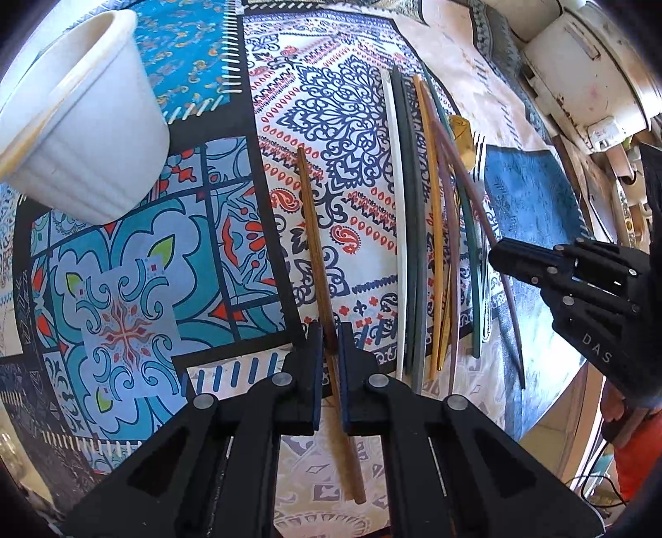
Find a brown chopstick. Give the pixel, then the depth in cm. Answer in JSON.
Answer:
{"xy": [313, 231], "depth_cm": 13.3}

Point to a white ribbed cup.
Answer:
(83,119)

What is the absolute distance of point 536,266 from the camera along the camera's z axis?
0.114 meters

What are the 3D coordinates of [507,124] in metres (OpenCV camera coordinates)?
(0.201, -0.162, 0.205)

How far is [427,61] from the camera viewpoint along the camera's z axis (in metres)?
0.187

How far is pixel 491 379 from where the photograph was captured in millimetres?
154

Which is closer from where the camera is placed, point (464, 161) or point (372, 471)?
point (372, 471)

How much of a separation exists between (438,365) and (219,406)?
130 mm

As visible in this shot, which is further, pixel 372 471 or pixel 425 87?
pixel 425 87

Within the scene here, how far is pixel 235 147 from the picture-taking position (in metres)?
0.130

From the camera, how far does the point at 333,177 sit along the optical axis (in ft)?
0.468

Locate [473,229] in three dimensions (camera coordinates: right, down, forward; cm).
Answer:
(9.6, -2.5, 15.2)

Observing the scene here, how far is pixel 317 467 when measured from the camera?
0.384 feet

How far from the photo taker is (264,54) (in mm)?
145

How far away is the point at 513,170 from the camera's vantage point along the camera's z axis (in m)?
0.191

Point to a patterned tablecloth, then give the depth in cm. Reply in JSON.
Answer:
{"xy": [124, 264], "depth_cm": 10.7}

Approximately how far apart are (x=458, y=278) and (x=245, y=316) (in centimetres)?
12.9

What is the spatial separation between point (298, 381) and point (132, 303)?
10.2 centimetres

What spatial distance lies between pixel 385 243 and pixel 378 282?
0.076 feet

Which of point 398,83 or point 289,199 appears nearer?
point 289,199
